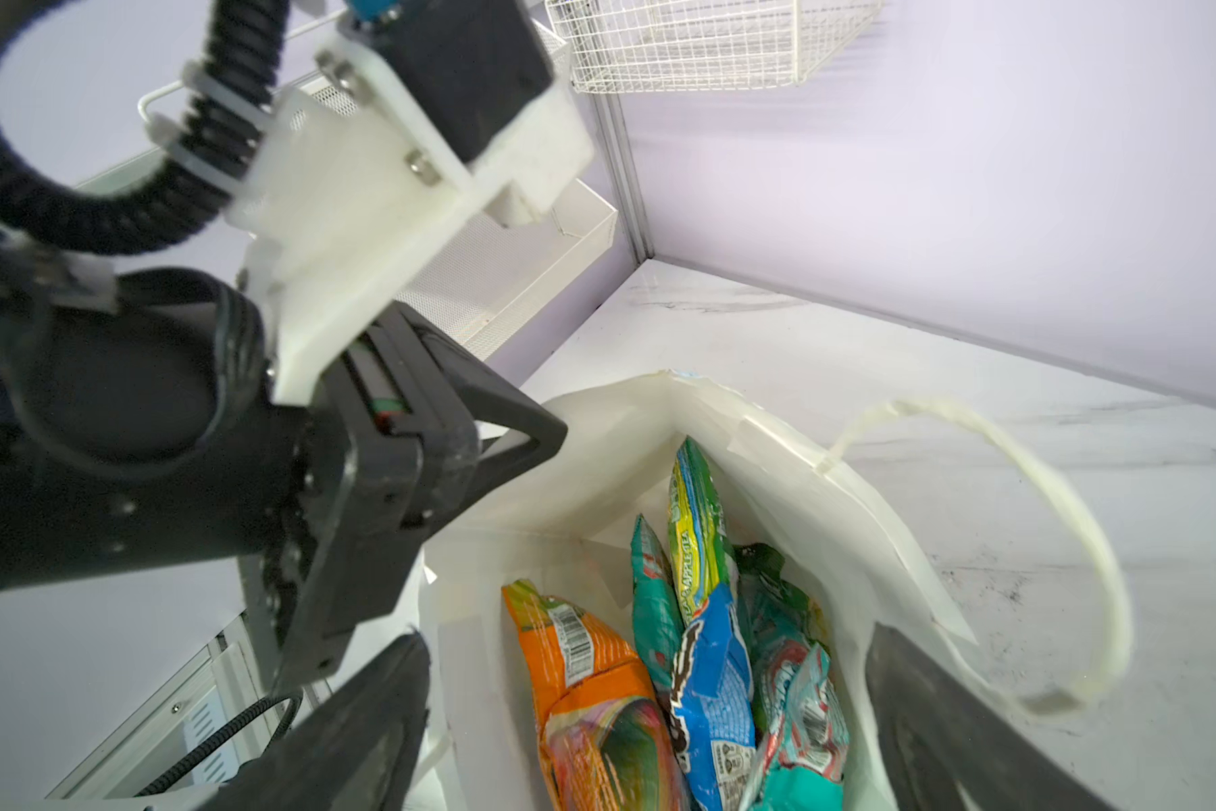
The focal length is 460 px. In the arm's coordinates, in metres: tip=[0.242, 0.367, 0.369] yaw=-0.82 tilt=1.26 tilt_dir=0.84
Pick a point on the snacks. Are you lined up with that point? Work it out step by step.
Snacks: at (708, 674)
Going straight down, the gripper lands at: (730, 769)
Error right in the image ≈ -0.002 m
Error up in the image ≈ 0.028 m
Image right, in the arm's axes = (cos(yaw), sin(yaw)) = (cos(-0.82), sin(-0.82)) = (0.682, -0.731)
Image up, in the arm's axes = (-sin(yaw), cos(yaw)) = (0.731, 0.682)
Move = error right * image right + error up * image up = -0.002 * (0.682, -0.731) + 0.028 * (0.731, 0.682) = (0.019, 0.021) m
Goal = tip + move = (0.242, 0.367) + (0.019, 0.021) = (0.261, 0.388) m
Length of the move = sqrt(0.019^2 + 0.021^2) = 0.028 m
Lined up (within 0.02 m)? 0.028 >= 0.02, so no
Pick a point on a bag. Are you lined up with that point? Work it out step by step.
Bag: at (772, 450)
Going straight down, the gripper lands at: (730, 769)
Error right in the image ≈ 0.042 m
Error up in the image ≈ 0.086 m
Image right, in the arm's axes = (cos(yaw), sin(yaw)) = (cos(-0.82), sin(-0.82)) = (0.682, -0.731)
Image up, in the arm's axes = (-sin(yaw), cos(yaw)) = (0.731, 0.682)
Move = error right * image right + error up * image up = 0.042 * (0.682, -0.731) + 0.086 * (0.731, 0.682) = (0.092, 0.028) m
Goal = tip + move = (0.242, 0.367) + (0.092, 0.028) = (0.334, 0.395) m
Length of the move = sqrt(0.092^2 + 0.028^2) = 0.096 m
Lined up (within 0.02 m)? 0.096 >= 0.02, so no
